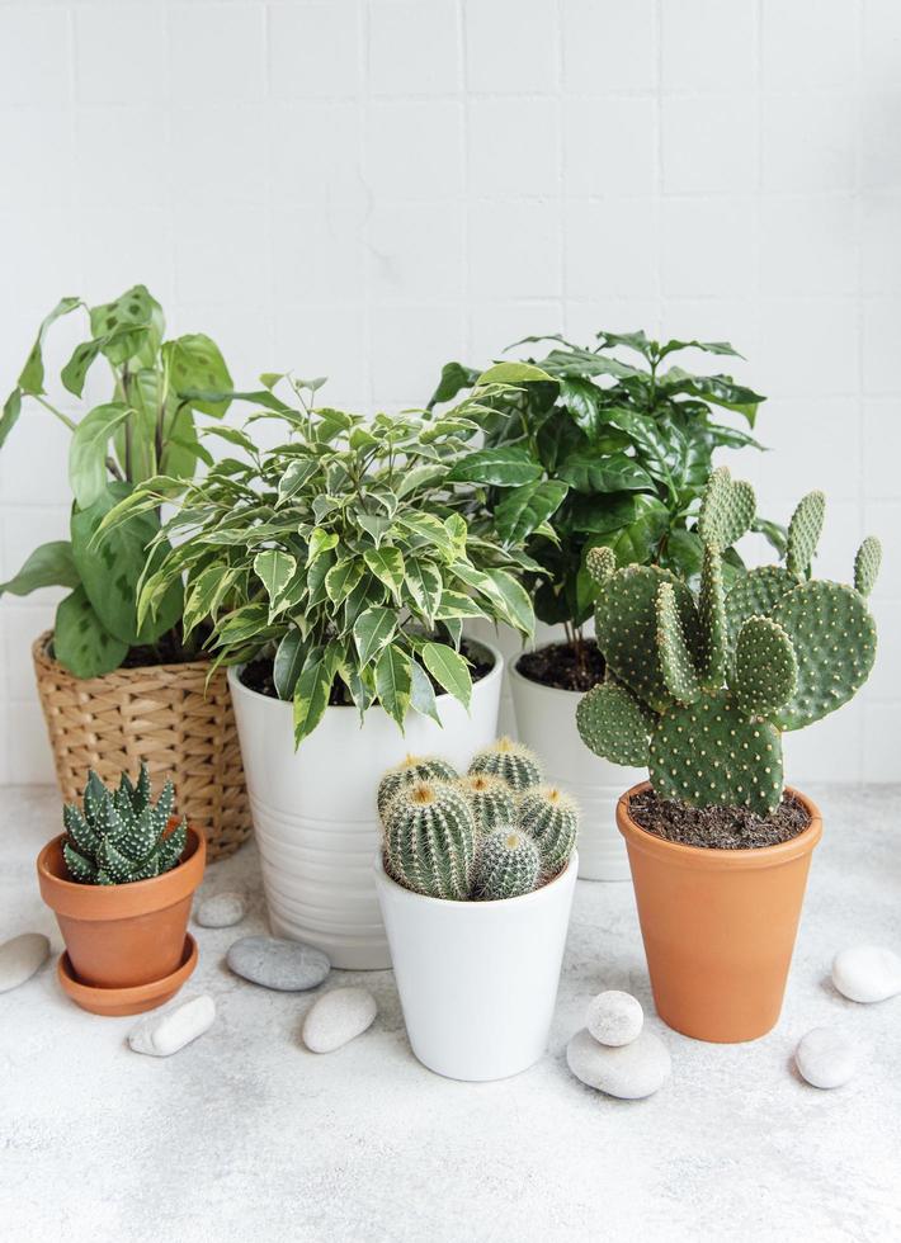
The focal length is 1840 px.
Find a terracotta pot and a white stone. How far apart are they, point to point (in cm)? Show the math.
Terracotta pot: pixel (718, 926), depth ≈ 94.8 cm
White stone: pixel (619, 1064), depth ≈ 93.1 cm
Offset across the image ≈ 8.5 cm
Depth offset = 94.8 − 93.1 = 1.7 cm
Total distance = √(offset across the image² + depth offset²) = √(8.5² + 1.7²) = 8.7 cm
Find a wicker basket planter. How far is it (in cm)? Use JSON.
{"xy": [151, 737], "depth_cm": 114.2}
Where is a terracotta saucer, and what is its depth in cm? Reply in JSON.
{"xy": [127, 995], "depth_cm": 99.6}
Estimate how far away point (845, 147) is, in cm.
118.1
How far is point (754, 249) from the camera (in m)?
1.200
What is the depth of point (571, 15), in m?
1.172
